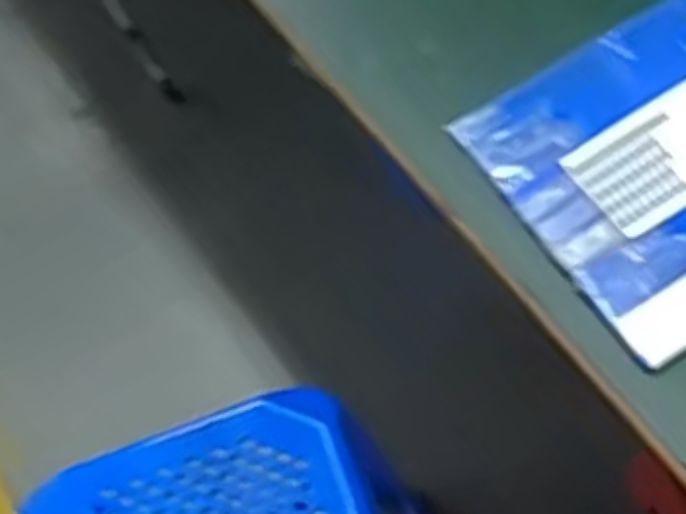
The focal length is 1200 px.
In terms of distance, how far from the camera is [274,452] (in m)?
0.970

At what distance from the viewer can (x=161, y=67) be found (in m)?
1.678

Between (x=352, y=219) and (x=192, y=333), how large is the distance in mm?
299

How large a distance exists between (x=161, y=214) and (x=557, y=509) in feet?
2.291

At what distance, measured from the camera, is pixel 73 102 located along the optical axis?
1821mm

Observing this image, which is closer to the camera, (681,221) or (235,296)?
(681,221)

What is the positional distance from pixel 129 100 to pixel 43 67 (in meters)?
0.173

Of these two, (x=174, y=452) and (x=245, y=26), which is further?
(x=245, y=26)

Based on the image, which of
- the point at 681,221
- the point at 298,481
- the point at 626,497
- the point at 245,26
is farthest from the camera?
the point at 245,26

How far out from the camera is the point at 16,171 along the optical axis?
185.0 centimetres

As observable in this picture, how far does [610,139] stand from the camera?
0.679 meters

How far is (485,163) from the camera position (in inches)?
27.30

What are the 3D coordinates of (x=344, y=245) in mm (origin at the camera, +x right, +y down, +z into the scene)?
(5, -15, 1642)

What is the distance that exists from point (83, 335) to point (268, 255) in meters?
0.322

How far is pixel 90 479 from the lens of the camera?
0.980m

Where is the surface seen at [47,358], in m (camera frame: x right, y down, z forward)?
(-0.424, 0.150, 1.832)

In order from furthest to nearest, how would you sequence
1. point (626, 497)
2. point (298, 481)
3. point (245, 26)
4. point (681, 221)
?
point (245, 26) → point (626, 497) → point (298, 481) → point (681, 221)

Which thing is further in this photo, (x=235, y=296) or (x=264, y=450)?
(x=235, y=296)

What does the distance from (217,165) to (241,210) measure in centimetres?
6.9

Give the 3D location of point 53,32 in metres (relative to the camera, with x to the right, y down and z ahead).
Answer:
(-0.403, -0.317, 1.805)

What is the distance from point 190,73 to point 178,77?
0.021m

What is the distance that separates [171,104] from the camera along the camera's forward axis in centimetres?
172.5

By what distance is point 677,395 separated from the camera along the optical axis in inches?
23.97
